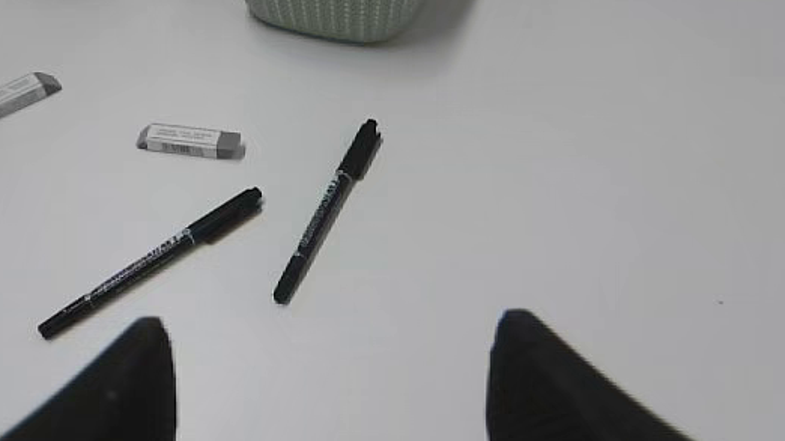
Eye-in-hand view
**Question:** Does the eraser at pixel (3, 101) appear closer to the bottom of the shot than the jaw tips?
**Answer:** no

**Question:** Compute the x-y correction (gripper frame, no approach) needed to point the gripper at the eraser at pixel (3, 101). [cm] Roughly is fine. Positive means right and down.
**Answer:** [-20, 5]

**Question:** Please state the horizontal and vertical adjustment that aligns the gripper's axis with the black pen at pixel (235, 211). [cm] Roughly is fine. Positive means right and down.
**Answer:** [-5, 10]

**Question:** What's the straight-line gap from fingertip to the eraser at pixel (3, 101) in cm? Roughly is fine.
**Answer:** 42

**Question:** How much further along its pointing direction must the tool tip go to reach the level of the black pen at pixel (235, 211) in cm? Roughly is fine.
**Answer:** 28

